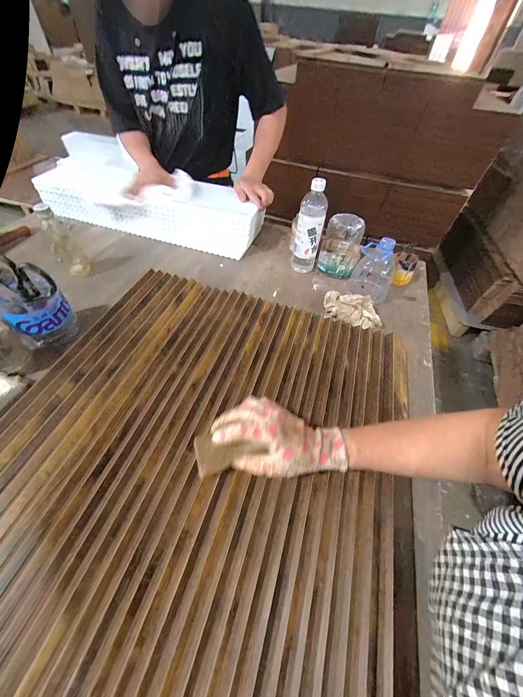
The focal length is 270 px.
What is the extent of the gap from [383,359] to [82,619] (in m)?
0.554

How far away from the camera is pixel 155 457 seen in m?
0.378

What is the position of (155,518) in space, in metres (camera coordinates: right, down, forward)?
(-0.130, 0.209, 0.333)

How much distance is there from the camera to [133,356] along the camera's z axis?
0.483m

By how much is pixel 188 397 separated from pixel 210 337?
0.144 metres

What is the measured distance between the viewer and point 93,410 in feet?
1.366

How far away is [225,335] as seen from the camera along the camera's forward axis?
0.541 metres

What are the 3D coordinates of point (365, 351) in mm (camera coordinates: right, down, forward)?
(205, 7, 533)

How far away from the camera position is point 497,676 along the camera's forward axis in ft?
0.525

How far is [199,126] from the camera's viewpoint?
0.845 meters

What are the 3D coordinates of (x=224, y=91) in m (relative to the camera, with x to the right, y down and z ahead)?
(-0.109, -0.765, 0.807)

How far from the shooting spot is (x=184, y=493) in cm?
34.6

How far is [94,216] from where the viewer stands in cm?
82.4

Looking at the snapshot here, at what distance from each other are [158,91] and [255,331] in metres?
0.772

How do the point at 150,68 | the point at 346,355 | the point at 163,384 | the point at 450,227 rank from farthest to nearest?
1. the point at 450,227
2. the point at 150,68
3. the point at 346,355
4. the point at 163,384

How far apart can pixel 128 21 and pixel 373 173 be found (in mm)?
1267

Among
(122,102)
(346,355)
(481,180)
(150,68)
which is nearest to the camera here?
(346,355)

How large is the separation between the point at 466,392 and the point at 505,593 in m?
1.783

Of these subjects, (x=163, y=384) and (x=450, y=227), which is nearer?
(x=163, y=384)

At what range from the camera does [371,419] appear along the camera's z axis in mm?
437

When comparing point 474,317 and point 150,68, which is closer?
point 150,68

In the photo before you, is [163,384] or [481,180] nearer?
[163,384]

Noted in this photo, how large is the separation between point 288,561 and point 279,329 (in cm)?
37.3
